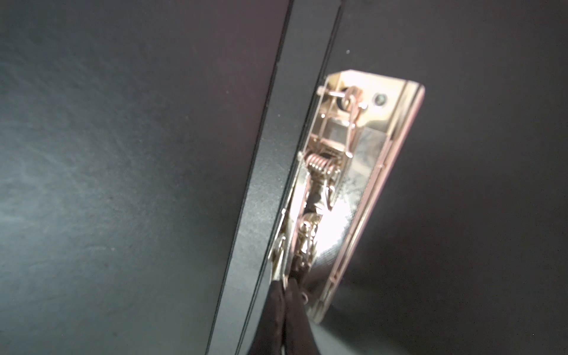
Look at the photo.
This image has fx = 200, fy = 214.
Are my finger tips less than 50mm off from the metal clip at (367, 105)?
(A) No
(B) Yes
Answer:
(A) No
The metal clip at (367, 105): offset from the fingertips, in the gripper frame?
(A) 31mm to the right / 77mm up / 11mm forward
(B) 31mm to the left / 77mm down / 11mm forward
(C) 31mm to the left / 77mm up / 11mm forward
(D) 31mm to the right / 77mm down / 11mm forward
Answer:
(A) 31mm to the right / 77mm up / 11mm forward
